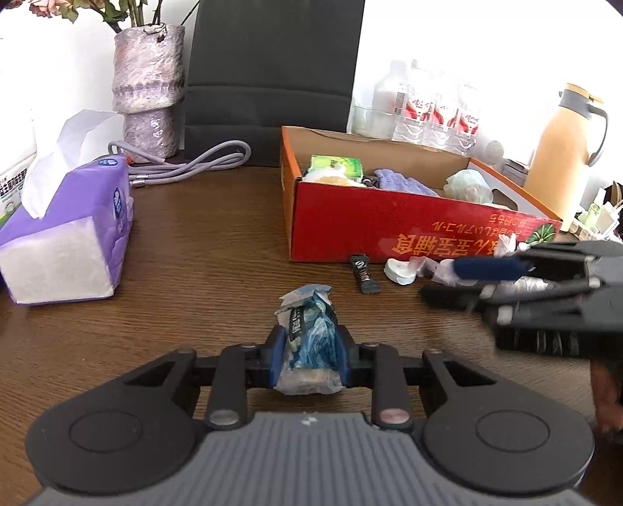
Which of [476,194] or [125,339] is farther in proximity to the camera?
[476,194]

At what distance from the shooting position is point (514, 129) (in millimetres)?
534

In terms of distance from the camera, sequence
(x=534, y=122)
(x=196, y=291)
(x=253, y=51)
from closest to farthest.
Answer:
(x=196, y=291)
(x=253, y=51)
(x=534, y=122)

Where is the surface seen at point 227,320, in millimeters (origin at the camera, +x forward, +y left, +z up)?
(181, 54, -39)

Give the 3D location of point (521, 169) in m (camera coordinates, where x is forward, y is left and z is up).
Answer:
(0.525, -0.494, 0.213)

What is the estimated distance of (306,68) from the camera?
14.15 inches

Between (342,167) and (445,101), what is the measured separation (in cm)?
34.1

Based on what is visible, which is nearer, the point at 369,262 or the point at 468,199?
the point at 369,262

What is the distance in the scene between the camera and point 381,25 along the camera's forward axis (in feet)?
1.318

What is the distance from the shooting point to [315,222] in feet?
0.707

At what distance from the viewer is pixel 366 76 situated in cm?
46.7

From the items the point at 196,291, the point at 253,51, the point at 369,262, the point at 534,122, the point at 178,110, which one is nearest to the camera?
the point at 196,291

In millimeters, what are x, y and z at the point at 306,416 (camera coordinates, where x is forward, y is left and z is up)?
(61, 1, -36)

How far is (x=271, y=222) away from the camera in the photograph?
11.40 inches

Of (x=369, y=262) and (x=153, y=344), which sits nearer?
(x=153, y=344)

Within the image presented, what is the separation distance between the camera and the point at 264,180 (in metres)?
0.382

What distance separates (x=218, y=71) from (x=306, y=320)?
1.292ft

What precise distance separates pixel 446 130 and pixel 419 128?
2.37 inches

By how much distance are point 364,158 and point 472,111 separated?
29.8 cm

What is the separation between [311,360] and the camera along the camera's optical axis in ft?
0.418

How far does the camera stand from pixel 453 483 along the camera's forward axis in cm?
3.7

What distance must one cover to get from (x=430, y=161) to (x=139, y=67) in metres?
0.486

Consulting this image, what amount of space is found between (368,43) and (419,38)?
0.110 metres
